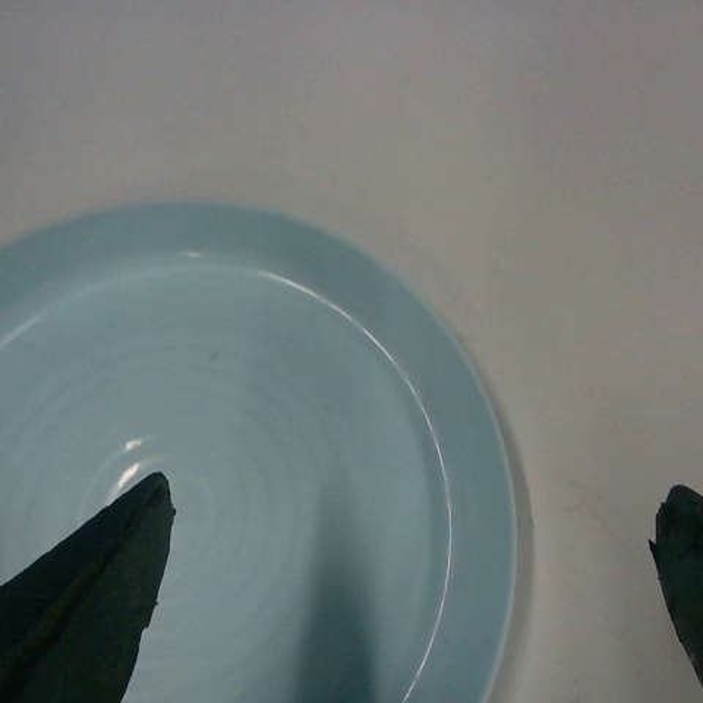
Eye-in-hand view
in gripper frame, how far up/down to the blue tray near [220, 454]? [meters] Move the gripper 0.034 m down.
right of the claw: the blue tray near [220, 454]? No
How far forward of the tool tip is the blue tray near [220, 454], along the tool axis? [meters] 0.054 m ahead.
